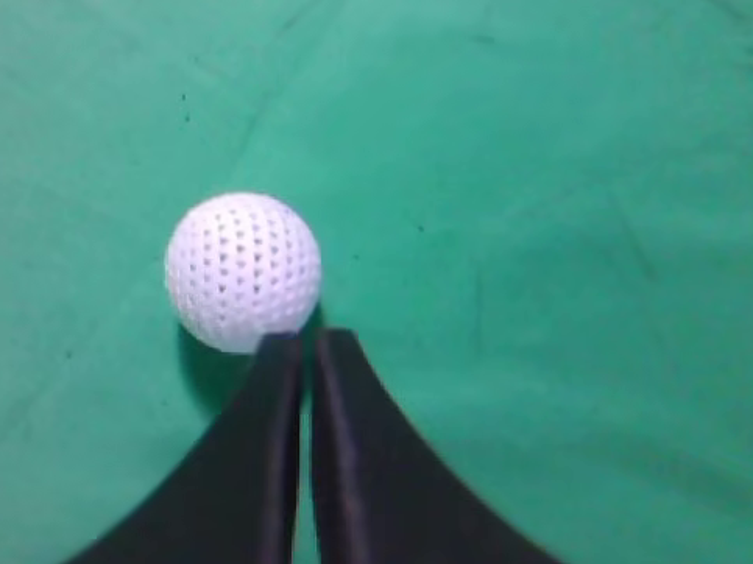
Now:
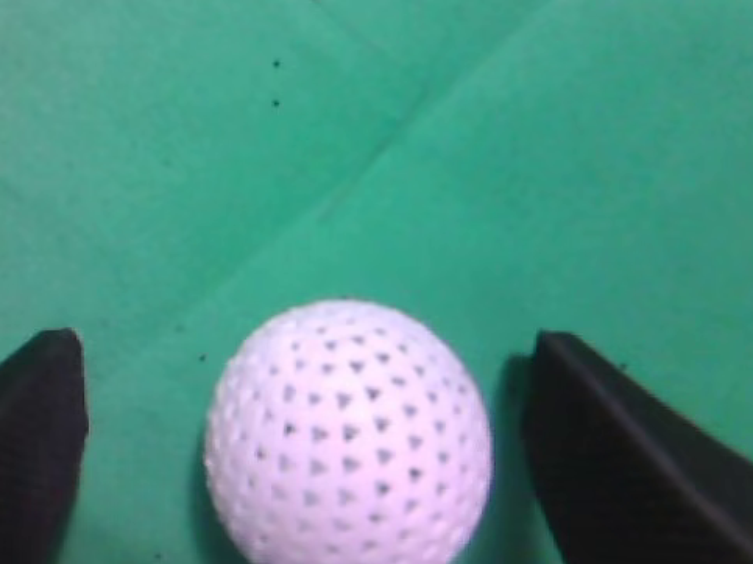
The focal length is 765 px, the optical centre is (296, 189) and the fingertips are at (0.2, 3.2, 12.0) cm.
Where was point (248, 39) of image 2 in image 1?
[166, 89]
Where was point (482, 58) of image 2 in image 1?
[294, 72]
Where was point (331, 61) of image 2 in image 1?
[211, 90]
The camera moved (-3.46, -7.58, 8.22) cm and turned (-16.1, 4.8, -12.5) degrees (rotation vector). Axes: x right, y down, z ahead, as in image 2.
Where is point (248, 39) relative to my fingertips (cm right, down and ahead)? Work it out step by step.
Same point in image 1: (166, 89)
Lens distortion: small
With the camera's turn undone = (166, 89) rotated by (16.1, -4.8, 12.5) degrees = (137, -184)
Disparity in y = -184 − 39 = -223 px
Pixels from centre = -184 − 189 = -373 px
Depth = (focal length × move down − pixels from centre × move ahead) / disparity = (765 × (-7.58) − (-373) × 8.22) / (-223) = (-5798.7 − (-3066.06)) / (-223) = -2732.64 / (-223) = 12.3 cm
Right of the camera = (x − centre x) × depth / focal length = (248 − 296) × 12.3 / 765 = -0.8 cm
Down from the camera = (y − centre y) × depth / focal length = (39 − 189) × 12.3 / 765 = -2.4 cm
From the fingertips = (right, down, depth) − fingertips = (-0.8, -2.4, 12.3) − (0.2, 3.2, 12.0) = (-1.0, -5.6, 0.3) cm
Is that point where the fingertips would close? no
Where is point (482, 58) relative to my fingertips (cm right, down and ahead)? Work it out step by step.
Same point in image 1: (294, 72)
Lens distortion: small
With the camera's turn undone = (294, 72) rotated by (16.1, -4.8, 12.5) degrees = (280, -168)
Disparity in y = -168 − 58 = -226 px
Pixels from centre = -168 − 189 = -357 px
Depth = (focal length × move down − pixels from centre × move ahead) / disparity = (765 × (-7.58) − (-357) × 8.22) / (-226) = (-5798.7 − (-2934.54)) / (-226) = -2864.16 / (-226) = 12.7 cm
Right of the camera = (x − centre x) × depth / focal length = (482 − 296) × 12.7 / 765 = 3.1 cm
Down from the camera = (y − centre y) × depth / focal length = (58 − 189) × 12.7 / 765 = -2.2 cm
From the fingertips = (right, down, depth) − fingertips = (3.1, -2.2, 12.7) − (0.2, 3.2, 12.0) = (2.9, -5.4, 0.7) cm
Is that point where the fingertips would close? no
